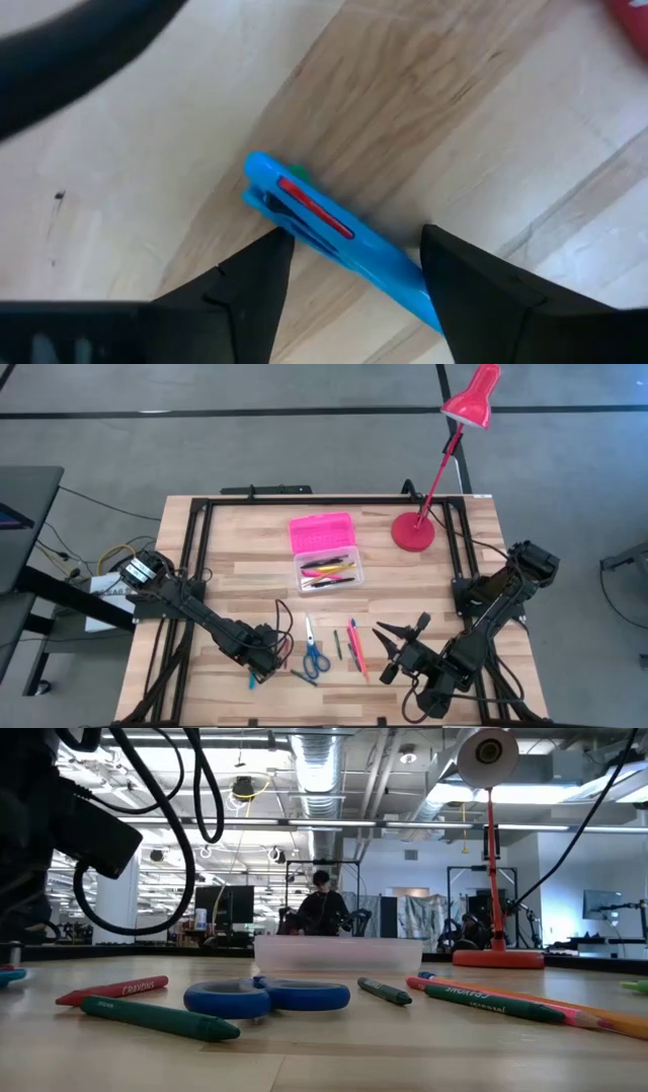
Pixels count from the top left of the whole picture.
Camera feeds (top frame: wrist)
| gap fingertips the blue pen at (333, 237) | 1.6cm |
